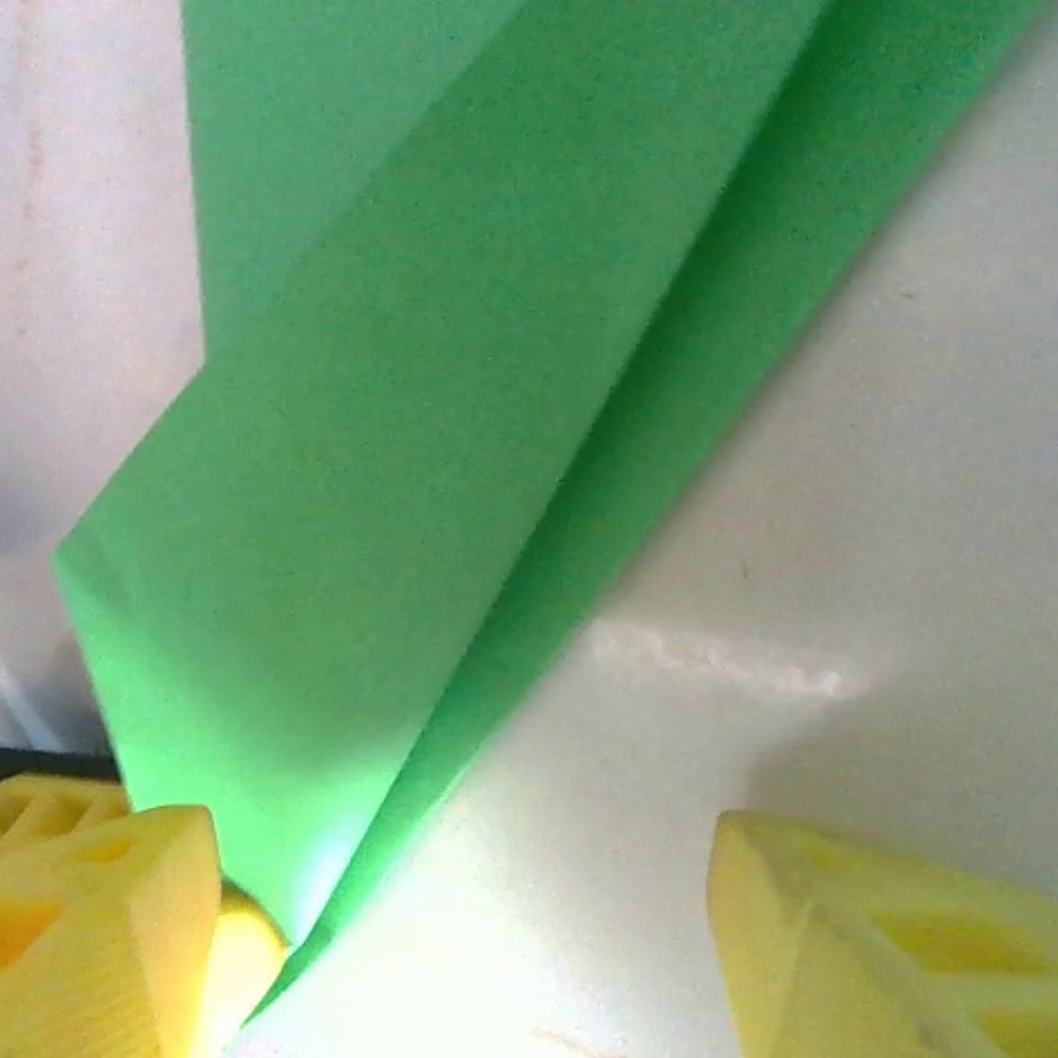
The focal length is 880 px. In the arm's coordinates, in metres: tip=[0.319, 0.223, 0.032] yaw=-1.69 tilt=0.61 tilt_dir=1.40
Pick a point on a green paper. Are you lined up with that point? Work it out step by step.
Green paper: at (286, 570)
Going straight down, the gripper lands at: (556, 752)
Gap right in the picture ≈ -0.036 m
Gap up in the picture ≈ 0.019 m
Picture right, in the arm's axes = (cos(yaw), sin(yaw)) = (cos(-1.69), sin(-1.69)) = (-0.119, -0.993)
Picture up, in the arm's axes = (-sin(yaw), cos(yaw)) = (0.993, -0.119)
Move = gap right × picture right + gap up × picture up = -0.036 × (-0.119, -0.993) + 0.019 × (0.993, -0.119) = (0.023, 0.033) m
Goal = tip + move = (0.319, 0.223) + (0.023, 0.033) = (0.342, 0.256) m
Distance to move = √(0.023² + 0.033²) = 0.040 m
Lined up (within 0.02 m)? 0.040 ≥ 0.02, so no
